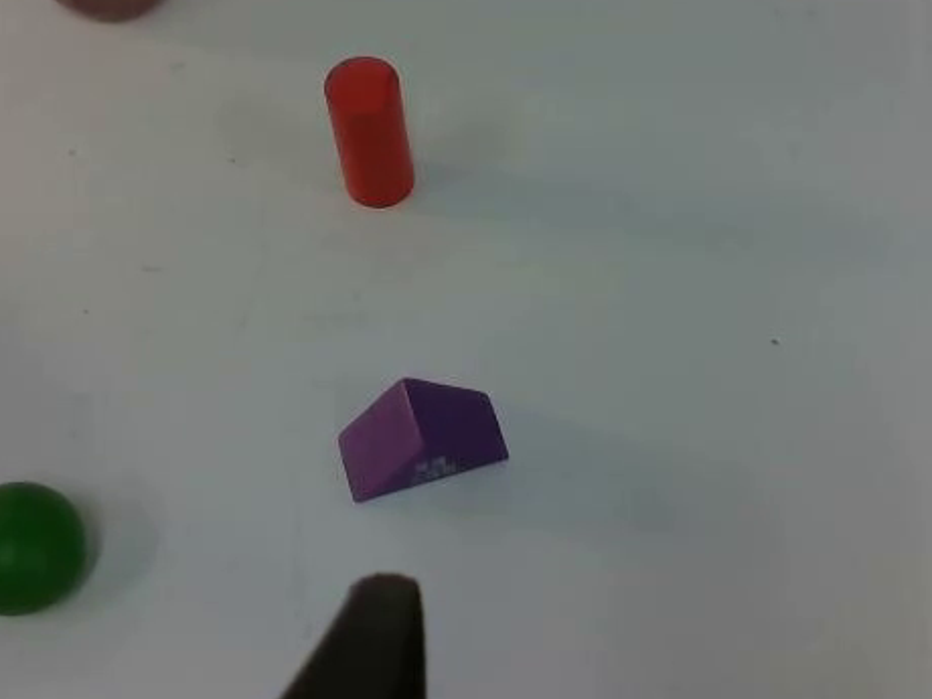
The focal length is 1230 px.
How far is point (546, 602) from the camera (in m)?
0.422
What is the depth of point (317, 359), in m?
0.480
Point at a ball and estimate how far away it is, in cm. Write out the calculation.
Position in the image: (17, 546)
Endpoints: (17, 483), (17, 614)
Size in the image = 614 - 483 = 131 px
Actual size ≈ 4.3 cm
Depth = focal length * actual size / size in the image = 1230 * 4.3 / 131 = 40.4 cm
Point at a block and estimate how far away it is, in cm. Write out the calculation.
Position in the image: (422, 434)
Endpoints: (342, 452), (494, 408)
Size in the image = sqrt((494 - 342)^2 + (452 - 408)^2) = 158 px
Actual size ≈ 5.8 cm
Depth = focal length * actual size / size in the image = 1230 * 5.8 / 158 = 45.2 cm
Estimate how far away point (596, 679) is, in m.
0.407
